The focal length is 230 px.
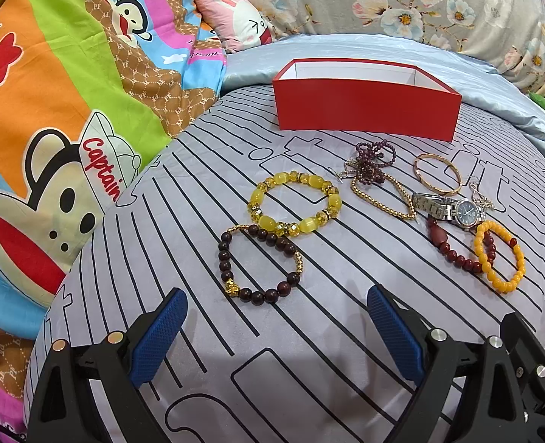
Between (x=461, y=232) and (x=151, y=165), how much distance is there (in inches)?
13.24

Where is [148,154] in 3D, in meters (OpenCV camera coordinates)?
(-0.174, -0.093, 0.283)

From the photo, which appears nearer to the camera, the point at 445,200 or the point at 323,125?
the point at 445,200

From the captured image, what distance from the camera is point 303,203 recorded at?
0.183m

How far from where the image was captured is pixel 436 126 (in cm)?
21.1

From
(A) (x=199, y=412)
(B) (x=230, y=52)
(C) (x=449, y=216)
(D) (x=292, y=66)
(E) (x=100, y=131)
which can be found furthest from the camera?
(B) (x=230, y=52)

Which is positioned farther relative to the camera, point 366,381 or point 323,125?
point 323,125

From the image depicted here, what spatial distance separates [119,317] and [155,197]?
0.126 meters

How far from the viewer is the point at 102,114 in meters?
0.205

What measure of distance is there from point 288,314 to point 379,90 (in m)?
0.234

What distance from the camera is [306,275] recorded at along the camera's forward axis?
14.1 centimetres

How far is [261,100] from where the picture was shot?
365 mm

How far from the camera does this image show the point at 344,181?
0.636 feet

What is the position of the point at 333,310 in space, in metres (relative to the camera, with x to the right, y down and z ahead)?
(0.034, 0.050, 0.123)

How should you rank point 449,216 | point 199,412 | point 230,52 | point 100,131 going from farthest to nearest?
point 230,52 > point 100,131 > point 449,216 > point 199,412

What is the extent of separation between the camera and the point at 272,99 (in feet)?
1.188

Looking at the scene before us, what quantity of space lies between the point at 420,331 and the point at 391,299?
0.026 m

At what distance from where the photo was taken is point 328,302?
0.415ft

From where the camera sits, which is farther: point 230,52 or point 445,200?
point 230,52

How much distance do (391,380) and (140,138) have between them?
0.366 meters

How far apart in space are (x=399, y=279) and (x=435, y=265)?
31 mm

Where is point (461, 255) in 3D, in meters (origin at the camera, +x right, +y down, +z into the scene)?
(0.136, 0.024, 0.126)

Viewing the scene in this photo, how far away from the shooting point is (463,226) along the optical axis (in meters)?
0.138
